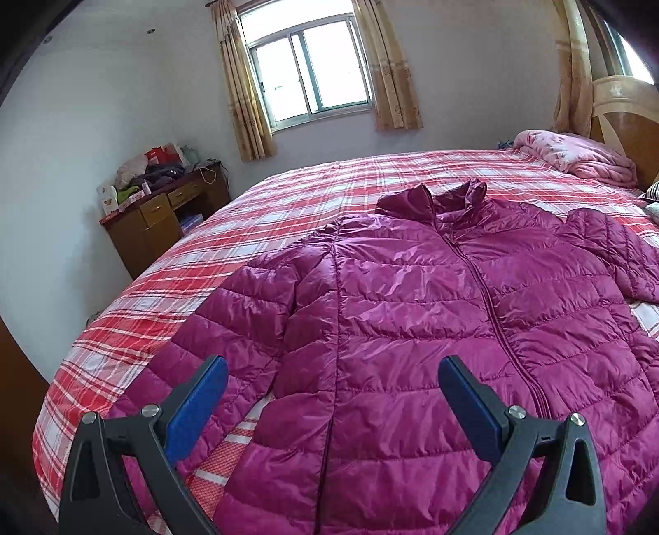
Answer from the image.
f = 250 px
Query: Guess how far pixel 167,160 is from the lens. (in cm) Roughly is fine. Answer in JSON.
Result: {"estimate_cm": 183}
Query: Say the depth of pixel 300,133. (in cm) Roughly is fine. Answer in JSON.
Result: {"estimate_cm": 203}
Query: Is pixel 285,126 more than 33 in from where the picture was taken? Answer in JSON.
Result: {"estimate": true}
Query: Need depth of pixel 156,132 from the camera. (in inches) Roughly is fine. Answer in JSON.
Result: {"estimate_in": 73}
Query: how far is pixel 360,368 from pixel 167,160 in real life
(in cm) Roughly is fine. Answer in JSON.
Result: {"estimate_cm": 259}
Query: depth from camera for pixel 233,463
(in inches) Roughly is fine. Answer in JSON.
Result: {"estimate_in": 7}
